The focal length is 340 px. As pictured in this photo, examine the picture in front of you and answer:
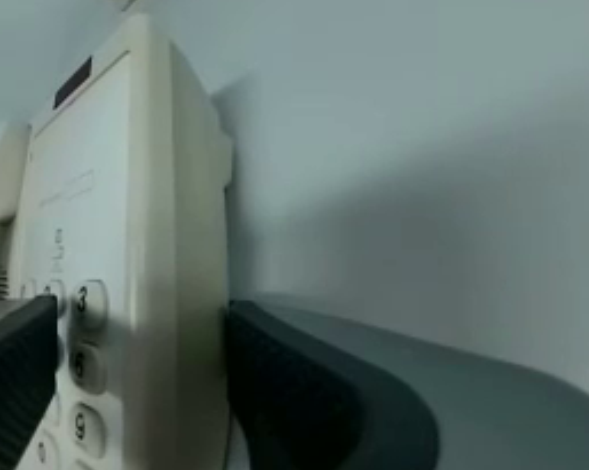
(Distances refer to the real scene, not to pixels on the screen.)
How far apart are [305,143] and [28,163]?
11.3cm

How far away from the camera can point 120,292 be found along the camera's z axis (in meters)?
0.082

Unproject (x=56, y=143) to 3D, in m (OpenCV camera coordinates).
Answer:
(-0.083, -0.030, 0.100)

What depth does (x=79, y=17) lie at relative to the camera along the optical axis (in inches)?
26.24

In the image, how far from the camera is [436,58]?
0.113m

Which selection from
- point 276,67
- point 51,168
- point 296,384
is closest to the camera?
point 296,384

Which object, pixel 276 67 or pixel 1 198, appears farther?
pixel 276 67

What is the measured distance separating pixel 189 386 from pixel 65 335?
1.60 inches

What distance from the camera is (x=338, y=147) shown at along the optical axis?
0.127m

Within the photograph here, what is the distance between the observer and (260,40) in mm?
175

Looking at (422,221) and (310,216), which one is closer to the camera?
(422,221)

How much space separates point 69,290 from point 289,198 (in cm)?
8.3

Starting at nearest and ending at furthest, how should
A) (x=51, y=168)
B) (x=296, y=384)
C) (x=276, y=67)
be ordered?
(x=296, y=384)
(x=51, y=168)
(x=276, y=67)

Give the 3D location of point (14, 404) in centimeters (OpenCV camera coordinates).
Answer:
(-6.0, 4.6, 6.5)

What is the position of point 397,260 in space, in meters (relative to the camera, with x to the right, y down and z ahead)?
(0.028, 0.007, 0.105)

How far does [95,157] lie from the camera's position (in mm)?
90

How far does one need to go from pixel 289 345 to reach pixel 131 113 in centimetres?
7.2

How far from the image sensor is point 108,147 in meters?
0.088

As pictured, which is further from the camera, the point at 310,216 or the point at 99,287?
the point at 310,216

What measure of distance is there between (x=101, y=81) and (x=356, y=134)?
90 mm

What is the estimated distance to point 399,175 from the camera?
112 mm

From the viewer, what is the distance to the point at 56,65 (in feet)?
2.561

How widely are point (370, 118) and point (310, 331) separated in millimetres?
75
